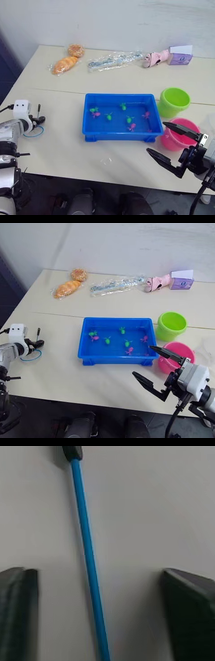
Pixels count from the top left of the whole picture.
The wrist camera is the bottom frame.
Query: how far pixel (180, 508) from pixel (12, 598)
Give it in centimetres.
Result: ~5.5 cm
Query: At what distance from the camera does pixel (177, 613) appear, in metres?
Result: About 0.084 m.
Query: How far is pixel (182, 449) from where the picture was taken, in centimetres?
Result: Maybe 10.8 cm.
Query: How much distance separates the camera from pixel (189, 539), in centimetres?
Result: Its depth is about 10.4 cm.
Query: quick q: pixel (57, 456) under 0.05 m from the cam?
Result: No
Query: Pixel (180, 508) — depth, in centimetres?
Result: Estimated at 10.6 cm.
